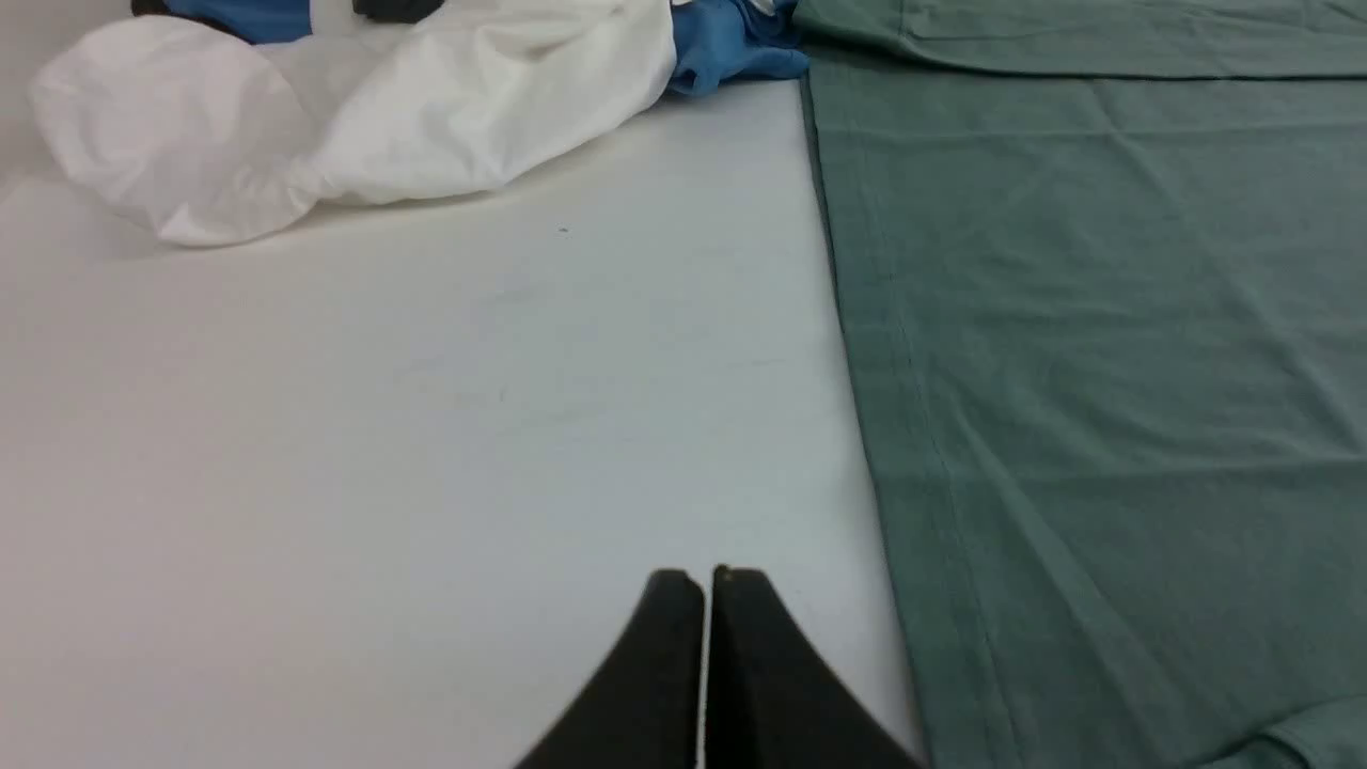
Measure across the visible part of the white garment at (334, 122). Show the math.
Physical size ≈ 26.4 cm
Endpoints: (43, 139), (651, 104)
Size in pixels = √((651 − 43)² + (139 − 104)²) = 609 px
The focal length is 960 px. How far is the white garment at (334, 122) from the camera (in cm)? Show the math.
Distance from the camera = focal length × physical size / size in pixels = 960 × 26.4 / 609 = 41.6 cm
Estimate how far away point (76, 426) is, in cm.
32.1
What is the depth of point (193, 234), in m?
0.394
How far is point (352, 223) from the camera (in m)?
0.412
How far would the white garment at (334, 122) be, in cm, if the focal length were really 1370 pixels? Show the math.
Distance from the camera = focal length × physical size / size in pixels = 1370 × 26.4 / 609 = 59.4 cm
